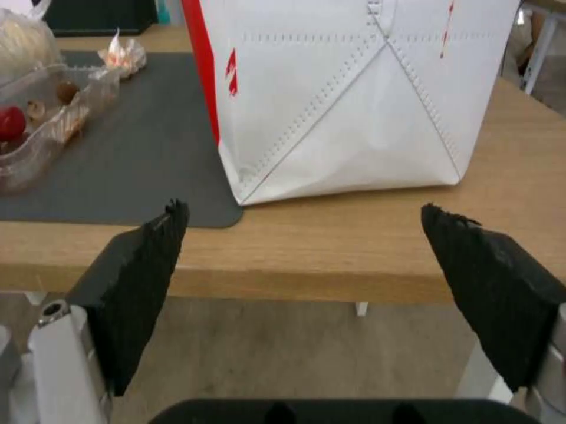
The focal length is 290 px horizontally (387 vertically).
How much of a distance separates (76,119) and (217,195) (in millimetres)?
202

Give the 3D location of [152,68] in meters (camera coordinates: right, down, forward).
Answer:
(-0.220, -0.183, 0.482)

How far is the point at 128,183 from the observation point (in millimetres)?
268

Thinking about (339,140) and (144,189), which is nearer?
(339,140)

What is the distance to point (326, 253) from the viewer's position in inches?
8.42

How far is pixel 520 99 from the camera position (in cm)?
40.4

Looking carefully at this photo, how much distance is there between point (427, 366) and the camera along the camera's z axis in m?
0.966

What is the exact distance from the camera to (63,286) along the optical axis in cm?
21.3

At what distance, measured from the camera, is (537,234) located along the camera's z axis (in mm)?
231

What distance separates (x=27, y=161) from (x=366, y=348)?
989mm

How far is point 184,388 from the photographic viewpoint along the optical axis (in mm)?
884

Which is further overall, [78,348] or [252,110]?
[252,110]

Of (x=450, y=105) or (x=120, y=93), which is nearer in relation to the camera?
(x=450, y=105)

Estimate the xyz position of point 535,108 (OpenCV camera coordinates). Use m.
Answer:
(0.338, -0.104, 0.381)

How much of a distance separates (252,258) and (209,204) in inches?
2.48

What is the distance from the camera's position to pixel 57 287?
0.214 meters

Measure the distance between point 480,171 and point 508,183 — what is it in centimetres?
2.5
